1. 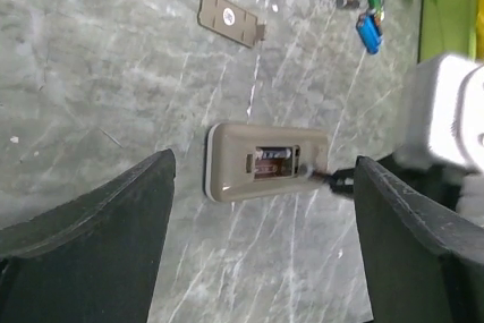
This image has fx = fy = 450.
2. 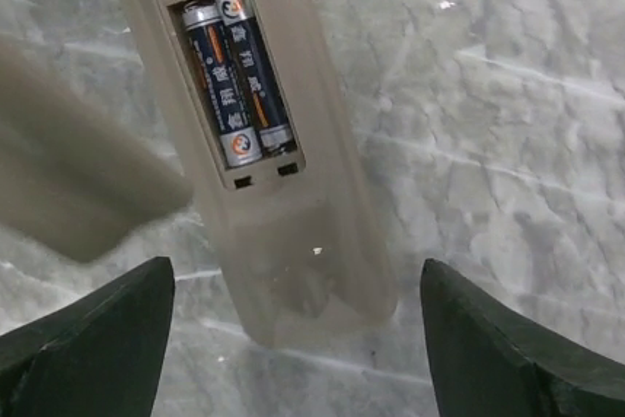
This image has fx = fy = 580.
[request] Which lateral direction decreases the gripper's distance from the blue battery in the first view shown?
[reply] Right.
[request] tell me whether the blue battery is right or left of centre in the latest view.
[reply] Left.
